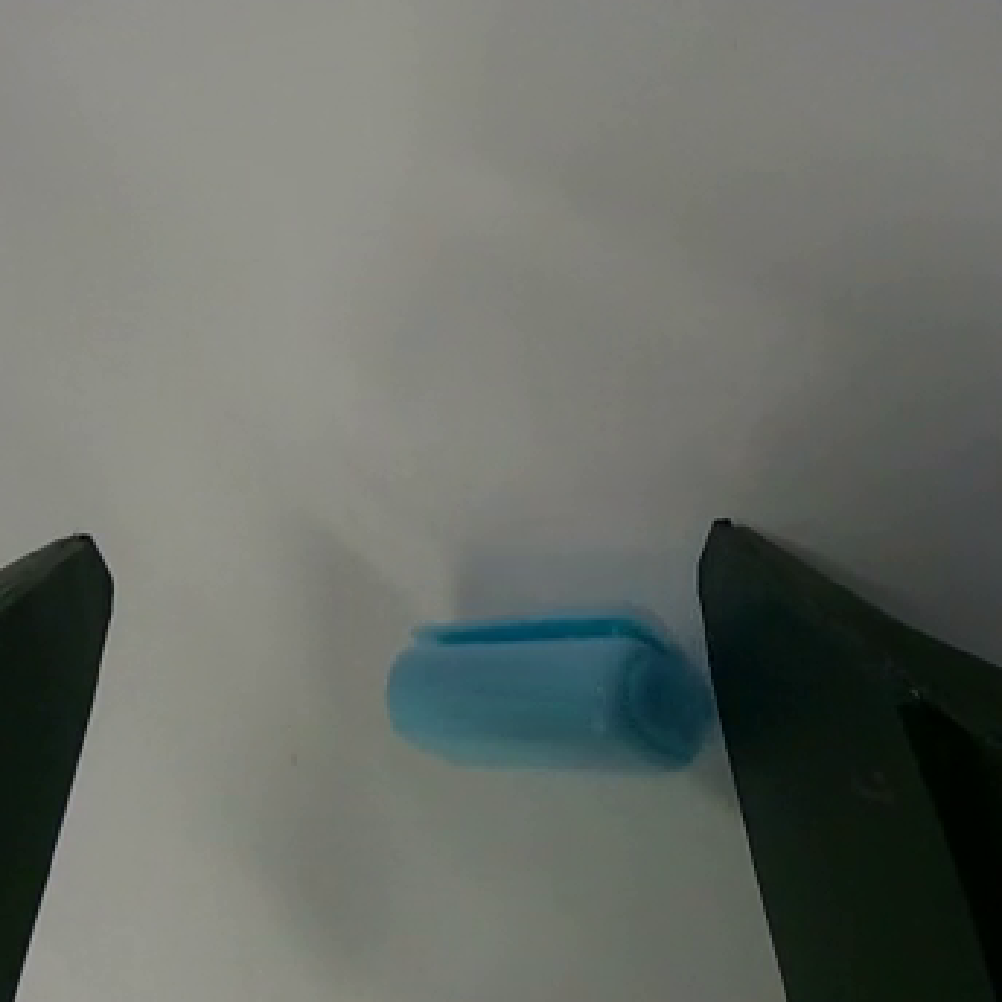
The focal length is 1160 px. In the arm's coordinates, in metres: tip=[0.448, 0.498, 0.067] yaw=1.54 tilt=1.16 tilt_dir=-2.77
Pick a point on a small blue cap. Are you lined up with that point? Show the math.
Small blue cap: at (563, 688)
Where the gripper would land, going straight down: (534, 555)
Gap right in the picture ≈ 0.016 m
Gap up in the picture ≈ -0.017 m
Picture right, in the arm's axes = (cos(yaw), sin(yaw)) = (cos(1.54), sin(1.54)) = (0.031, 1.000)
Picture up, in the arm's axes = (-sin(yaw), cos(yaw)) = (-1.000, 0.031)
Move = gap right · picture right + gap up · picture up = 0.016 · (0.031, 1.000) + (-0.017) · (-1.000, 0.031) = (0.017, 0.015) m
Goal = tip + move = (0.448, 0.498) + (0.017, 0.015) = (0.465, 0.513) m
Distance to move = √(0.017² + 0.015²) = 0.023 m
Lined up (within 0.02 m)? 0.023 ≥ 0.02, so no
